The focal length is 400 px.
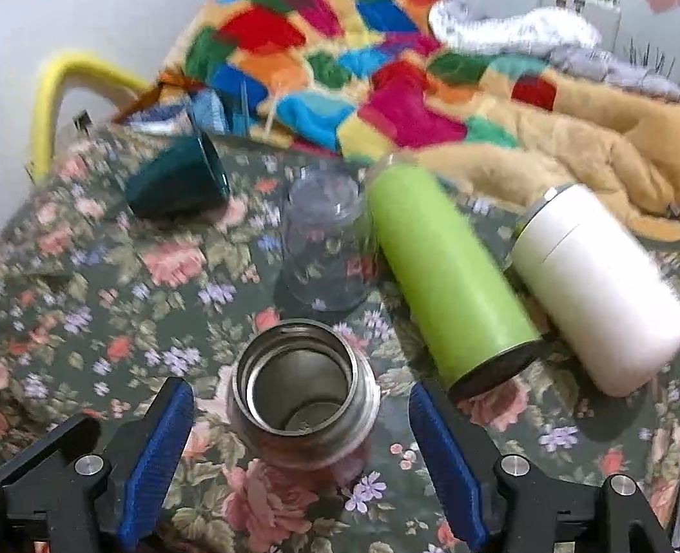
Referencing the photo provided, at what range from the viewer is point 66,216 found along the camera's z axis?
43.9cm

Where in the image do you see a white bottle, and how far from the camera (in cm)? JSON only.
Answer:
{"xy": [598, 287], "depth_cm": 21.4}

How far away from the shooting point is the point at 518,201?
50.5cm

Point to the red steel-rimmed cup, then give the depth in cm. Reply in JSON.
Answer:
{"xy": [305, 398], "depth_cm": 15.5}

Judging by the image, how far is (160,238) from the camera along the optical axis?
1.162ft

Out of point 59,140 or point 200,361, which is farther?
point 59,140

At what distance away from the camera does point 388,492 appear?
0.719ft

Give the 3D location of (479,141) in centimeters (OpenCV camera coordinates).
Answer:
(22.1, -20.9, 57.0)

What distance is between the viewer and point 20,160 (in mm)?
968

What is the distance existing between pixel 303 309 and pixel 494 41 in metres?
0.801

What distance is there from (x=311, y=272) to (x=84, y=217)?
35.4 centimetres

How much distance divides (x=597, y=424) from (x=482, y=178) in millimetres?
361

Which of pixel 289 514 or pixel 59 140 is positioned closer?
pixel 289 514

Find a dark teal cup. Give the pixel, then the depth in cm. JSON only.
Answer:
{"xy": [176, 180], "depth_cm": 32.3}

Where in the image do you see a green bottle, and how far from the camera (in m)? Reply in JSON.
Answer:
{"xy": [447, 275], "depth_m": 0.240}

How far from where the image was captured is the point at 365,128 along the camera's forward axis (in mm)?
551

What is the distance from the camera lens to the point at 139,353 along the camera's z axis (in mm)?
282

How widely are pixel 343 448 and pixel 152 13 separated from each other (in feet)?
5.896

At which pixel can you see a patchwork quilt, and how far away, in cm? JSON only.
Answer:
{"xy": [374, 74], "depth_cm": 69.7}

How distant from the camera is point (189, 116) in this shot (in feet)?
2.147

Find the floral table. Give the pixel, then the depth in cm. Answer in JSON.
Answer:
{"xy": [104, 306], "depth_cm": 30.9}

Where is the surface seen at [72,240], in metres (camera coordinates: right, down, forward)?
(-0.324, -0.046, 0.407)

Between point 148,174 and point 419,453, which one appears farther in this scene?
point 148,174
